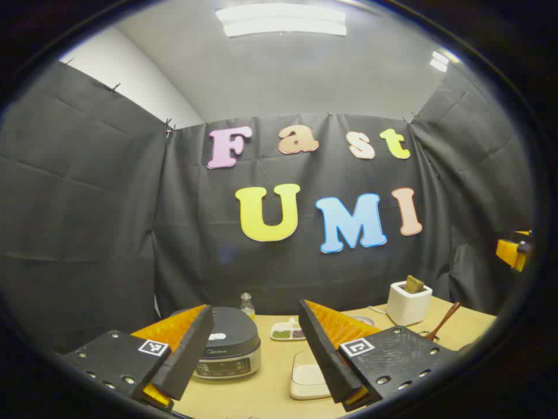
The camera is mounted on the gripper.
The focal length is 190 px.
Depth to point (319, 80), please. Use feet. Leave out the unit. 6.1
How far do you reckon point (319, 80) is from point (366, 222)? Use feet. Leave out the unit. 7.3
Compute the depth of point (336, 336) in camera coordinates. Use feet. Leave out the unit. 0.3
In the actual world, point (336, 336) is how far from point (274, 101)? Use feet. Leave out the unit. 9.8
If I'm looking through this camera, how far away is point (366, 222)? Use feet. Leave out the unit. 3.1
